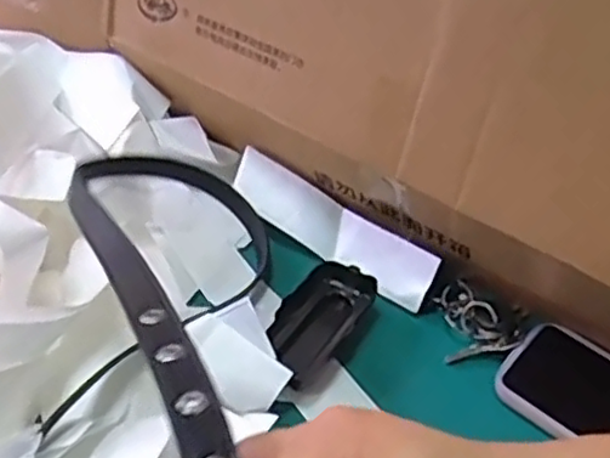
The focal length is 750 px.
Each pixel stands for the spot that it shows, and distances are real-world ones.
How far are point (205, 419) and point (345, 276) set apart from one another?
1.082ft

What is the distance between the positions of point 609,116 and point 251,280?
11.58 inches

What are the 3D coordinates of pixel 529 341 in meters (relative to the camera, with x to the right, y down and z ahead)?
(0.164, 0.082, 0.540)

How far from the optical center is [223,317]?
505mm

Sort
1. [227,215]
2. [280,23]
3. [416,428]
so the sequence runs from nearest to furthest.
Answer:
[416,428] < [280,23] < [227,215]

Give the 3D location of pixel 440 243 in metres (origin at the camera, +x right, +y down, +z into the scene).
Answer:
(0.104, 0.011, 0.570)

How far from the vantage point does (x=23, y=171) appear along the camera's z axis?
567 millimetres

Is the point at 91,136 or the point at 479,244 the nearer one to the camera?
the point at 479,244

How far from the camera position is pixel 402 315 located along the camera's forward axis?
572mm

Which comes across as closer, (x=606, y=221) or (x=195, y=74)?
(x=606, y=221)

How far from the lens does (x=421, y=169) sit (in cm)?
52.0

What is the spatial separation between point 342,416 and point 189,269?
1.147ft

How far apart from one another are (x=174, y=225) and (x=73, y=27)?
224 millimetres

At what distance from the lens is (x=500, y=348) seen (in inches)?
21.42

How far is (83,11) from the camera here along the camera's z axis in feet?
2.232

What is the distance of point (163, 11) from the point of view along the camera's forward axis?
0.630 meters

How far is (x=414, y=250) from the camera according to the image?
0.571 m

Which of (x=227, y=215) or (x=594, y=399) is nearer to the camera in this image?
(x=594, y=399)

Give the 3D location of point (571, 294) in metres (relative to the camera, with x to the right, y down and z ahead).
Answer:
(0.182, 0.045, 0.505)

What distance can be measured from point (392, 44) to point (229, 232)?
21.0 cm

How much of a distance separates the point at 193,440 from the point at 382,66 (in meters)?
0.337

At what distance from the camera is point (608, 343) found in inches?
20.98

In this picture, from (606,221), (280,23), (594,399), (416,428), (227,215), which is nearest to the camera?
(416,428)
